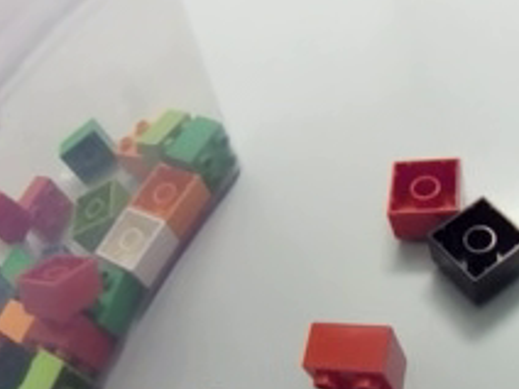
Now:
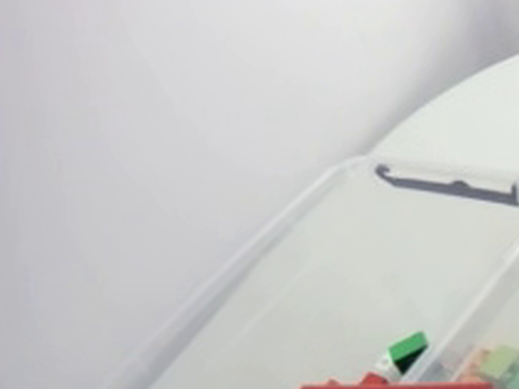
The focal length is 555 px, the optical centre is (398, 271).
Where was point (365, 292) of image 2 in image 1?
[20, 79]
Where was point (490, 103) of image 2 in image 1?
out of view
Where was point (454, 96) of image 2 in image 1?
out of view
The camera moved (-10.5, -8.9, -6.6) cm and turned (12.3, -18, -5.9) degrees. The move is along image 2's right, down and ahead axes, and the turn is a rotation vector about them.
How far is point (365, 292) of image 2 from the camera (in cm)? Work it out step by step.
Match in image 1: (20, 79)
Lens distortion: too large to triangulate
Estimated depth ≈ 42.7 cm
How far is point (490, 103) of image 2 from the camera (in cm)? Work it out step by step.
Match in image 1: out of view, so can't triangulate
Estimated depth ≈ 79.3 cm
